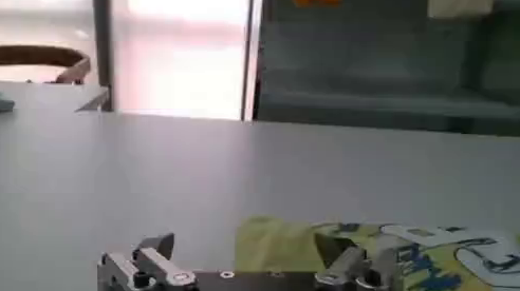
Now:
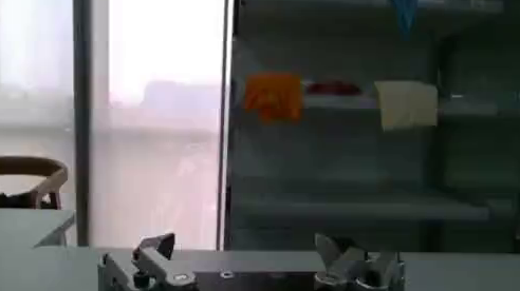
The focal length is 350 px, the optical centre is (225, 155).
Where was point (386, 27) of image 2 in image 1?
out of view
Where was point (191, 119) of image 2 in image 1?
[217, 8]
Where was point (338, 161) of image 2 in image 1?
[371, 57]
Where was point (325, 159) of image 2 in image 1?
[357, 54]
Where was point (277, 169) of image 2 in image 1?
[306, 63]
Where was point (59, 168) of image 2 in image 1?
[82, 58]
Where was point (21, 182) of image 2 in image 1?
[46, 72]
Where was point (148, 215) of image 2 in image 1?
[172, 109]
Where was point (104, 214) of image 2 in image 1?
[128, 107]
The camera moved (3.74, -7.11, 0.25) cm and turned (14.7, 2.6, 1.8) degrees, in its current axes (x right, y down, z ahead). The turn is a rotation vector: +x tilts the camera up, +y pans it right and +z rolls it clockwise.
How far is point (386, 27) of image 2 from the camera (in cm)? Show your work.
In image 1: out of view, so can't triangulate
Depth by eye ≈ 140.8 cm
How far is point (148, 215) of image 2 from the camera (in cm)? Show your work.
In image 1: (172, 109)
Lens distortion: small
Without the rotation = (172, 109) rotated by (-14.7, -2.6, -1.8) degrees = (156, 201)
Disparity in y = 201 - 215 = -14 px
Pixels from centre = 201 - 155 = 46 px
Depth = (focal length * move down - pixels from centre * move ahead) / disparity = (350 * (-7.11) - 46 * 0.25) / (-14) = (-2488.5 - 11.5) / (-14) = -2500 / (-14) = 178.6 cm
